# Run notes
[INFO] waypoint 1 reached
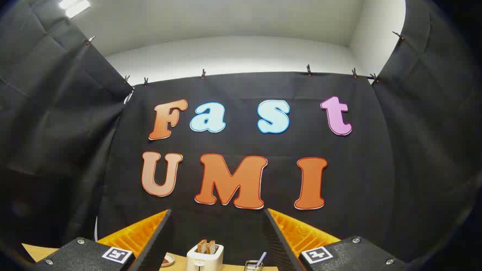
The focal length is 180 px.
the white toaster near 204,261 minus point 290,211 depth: -27 cm
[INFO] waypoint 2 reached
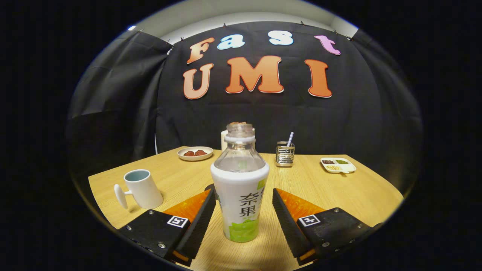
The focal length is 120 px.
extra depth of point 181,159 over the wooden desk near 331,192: 27 cm
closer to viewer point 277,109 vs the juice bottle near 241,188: The juice bottle near 241,188
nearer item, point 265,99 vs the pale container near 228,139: The pale container near 228,139
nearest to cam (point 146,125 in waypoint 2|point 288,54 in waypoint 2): Point 288,54 in waypoint 2
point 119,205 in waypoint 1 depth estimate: 77 cm
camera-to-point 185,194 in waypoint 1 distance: 77 cm
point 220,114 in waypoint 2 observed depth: 67 cm
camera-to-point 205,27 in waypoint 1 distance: 161 cm
